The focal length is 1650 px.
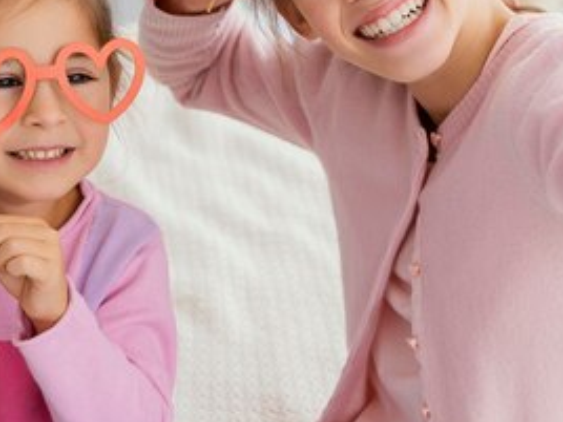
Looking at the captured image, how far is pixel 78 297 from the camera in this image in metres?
1.13

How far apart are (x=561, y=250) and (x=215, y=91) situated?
17.1 inches

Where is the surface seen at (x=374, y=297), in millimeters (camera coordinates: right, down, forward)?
(71, 65, 1249)

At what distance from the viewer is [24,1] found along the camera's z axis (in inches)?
45.3

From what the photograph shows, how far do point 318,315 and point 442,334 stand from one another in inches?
25.9

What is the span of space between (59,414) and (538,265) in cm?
34

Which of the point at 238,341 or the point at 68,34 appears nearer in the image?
the point at 68,34

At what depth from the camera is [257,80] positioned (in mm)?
1429

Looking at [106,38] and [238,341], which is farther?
[238,341]

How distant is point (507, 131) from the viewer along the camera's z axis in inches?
44.2

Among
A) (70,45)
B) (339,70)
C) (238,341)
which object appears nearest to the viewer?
(70,45)

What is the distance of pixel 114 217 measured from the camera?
1.26 meters

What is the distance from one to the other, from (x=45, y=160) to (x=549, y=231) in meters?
0.35

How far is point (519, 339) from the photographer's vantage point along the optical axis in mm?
1144

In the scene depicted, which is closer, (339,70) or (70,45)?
(70,45)

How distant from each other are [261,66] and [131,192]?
2.33 feet

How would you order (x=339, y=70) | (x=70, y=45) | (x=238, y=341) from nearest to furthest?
(x=70, y=45) < (x=339, y=70) < (x=238, y=341)

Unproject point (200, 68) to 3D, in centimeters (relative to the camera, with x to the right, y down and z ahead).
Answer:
(-7, -12, 143)

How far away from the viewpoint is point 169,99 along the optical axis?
7.67 feet

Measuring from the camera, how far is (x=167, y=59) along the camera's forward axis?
1420mm

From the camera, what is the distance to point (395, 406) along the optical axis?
1.31 meters

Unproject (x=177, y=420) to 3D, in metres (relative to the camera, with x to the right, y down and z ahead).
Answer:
(-0.10, 0.21, 1.66)

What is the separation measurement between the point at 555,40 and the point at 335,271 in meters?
0.82
